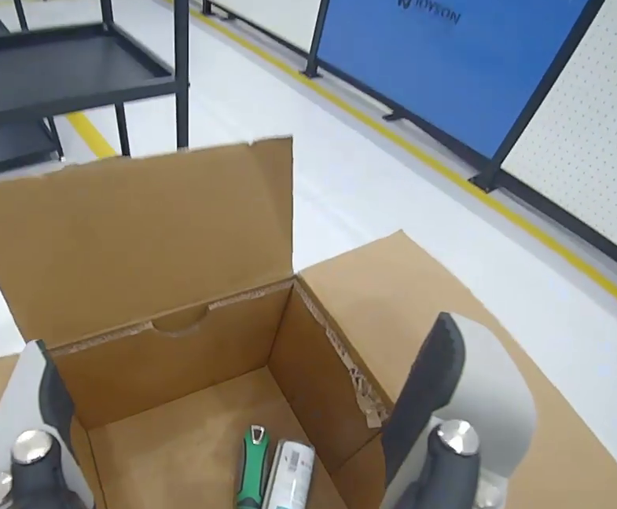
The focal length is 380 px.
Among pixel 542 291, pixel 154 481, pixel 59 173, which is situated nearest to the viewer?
pixel 59 173

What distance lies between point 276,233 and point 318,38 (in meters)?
2.802

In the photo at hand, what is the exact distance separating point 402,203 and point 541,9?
107.5cm

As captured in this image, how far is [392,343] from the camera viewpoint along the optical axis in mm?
312

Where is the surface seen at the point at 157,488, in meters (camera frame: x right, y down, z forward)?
(-0.146, 0.232, 0.332)

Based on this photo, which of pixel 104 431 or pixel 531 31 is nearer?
pixel 104 431

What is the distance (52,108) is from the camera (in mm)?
599

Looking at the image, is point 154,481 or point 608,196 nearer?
point 154,481

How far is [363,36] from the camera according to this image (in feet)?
8.353

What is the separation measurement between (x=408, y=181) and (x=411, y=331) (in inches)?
75.11

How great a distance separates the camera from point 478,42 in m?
2.132

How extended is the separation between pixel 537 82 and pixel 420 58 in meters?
0.643

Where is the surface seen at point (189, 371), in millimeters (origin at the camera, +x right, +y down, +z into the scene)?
(-120, 124, 368)

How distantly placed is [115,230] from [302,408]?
267mm

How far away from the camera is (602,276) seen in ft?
6.290

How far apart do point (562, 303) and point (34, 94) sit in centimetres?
196.8

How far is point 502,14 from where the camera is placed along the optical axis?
6.612 ft

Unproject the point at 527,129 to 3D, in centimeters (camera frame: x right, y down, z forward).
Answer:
(111.7, -62.2, 211.8)

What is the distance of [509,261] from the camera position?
6.063 ft

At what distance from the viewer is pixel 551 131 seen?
2.046m

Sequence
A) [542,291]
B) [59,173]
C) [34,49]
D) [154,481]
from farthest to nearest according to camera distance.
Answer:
[542,291], [34,49], [154,481], [59,173]

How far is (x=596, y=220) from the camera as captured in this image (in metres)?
2.015

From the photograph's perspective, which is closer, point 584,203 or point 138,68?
point 138,68
